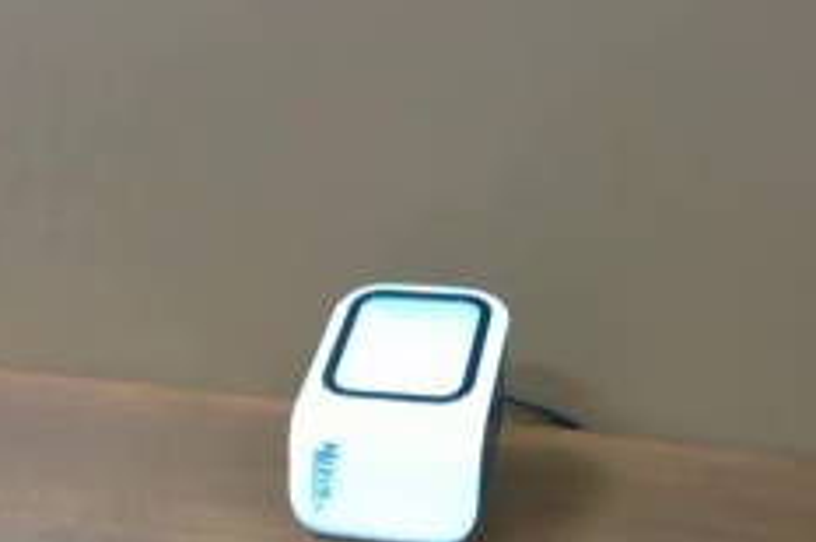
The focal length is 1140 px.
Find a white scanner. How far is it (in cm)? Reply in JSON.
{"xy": [397, 417], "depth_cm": 51.3}
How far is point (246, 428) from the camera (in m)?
0.65
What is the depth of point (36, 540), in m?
0.54
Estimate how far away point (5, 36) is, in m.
0.65
